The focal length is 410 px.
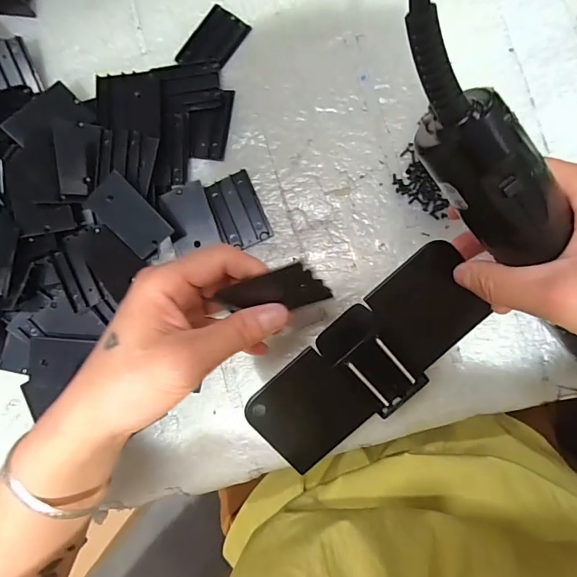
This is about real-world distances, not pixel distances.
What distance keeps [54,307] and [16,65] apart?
196 millimetres

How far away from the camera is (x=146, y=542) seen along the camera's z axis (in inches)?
43.63

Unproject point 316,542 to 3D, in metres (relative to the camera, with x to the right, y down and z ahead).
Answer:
(0.016, 0.145, 0.232)

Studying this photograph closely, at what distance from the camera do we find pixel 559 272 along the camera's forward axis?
0.18 metres

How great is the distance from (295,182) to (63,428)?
212 mm

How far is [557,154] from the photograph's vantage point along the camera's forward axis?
0.28m

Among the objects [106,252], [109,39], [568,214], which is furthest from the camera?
[109,39]

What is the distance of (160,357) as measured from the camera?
195mm

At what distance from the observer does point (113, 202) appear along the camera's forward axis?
285 millimetres

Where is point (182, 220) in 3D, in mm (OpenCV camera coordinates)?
(-79, -51, 304)

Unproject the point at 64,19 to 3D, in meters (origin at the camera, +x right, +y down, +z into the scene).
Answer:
(-0.188, -0.226, 0.342)

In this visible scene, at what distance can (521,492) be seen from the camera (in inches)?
10.35

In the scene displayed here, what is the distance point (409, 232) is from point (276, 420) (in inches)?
6.17

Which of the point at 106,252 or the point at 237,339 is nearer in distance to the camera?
the point at 237,339

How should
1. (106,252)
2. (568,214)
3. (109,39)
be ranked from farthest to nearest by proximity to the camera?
(109,39), (106,252), (568,214)

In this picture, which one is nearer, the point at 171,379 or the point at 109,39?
the point at 171,379

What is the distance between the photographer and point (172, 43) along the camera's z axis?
319mm

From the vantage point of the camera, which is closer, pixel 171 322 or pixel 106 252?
pixel 171 322

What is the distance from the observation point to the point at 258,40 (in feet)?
1.02

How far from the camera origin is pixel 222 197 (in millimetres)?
304

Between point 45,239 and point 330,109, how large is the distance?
0.23 m

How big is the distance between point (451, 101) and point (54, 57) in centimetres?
33.6

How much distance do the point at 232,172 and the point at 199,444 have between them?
20.2 centimetres
